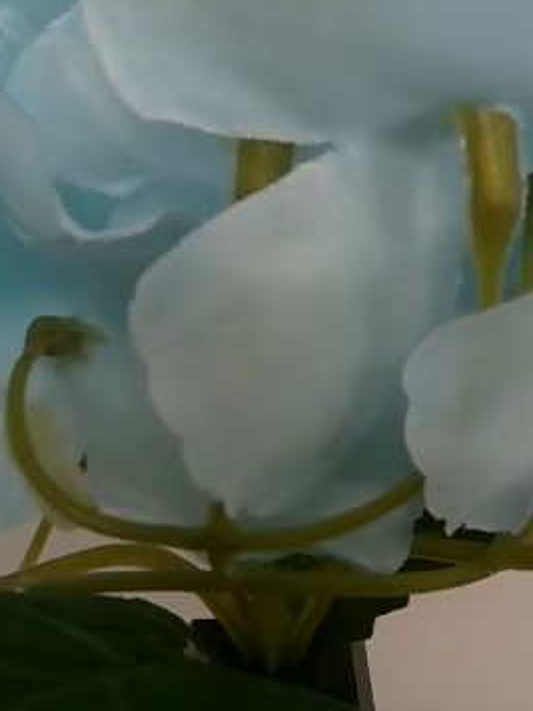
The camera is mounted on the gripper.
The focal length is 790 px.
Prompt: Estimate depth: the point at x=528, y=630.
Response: 26.1cm.

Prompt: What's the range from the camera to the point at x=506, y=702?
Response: 26.3cm.

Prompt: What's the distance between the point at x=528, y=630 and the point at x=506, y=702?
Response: 2.4cm.

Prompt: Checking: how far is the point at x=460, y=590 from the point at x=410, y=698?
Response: 3.7cm.

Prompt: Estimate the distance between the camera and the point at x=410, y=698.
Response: 25.5cm.

